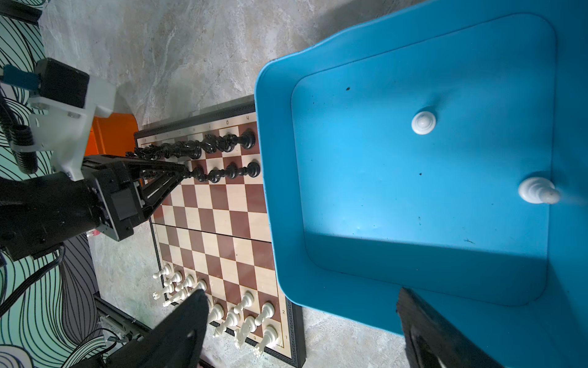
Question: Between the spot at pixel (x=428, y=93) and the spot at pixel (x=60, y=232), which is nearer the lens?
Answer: the spot at pixel (x=428, y=93)

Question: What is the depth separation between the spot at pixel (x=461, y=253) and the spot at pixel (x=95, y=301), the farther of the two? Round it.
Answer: 0.50 m

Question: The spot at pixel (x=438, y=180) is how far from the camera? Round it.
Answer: 0.16 m

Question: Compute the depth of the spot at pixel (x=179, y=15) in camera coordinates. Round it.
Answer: 0.28 m

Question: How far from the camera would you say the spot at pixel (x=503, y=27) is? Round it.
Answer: 0.12 m

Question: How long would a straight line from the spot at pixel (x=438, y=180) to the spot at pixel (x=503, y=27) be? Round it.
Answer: 0.10 m

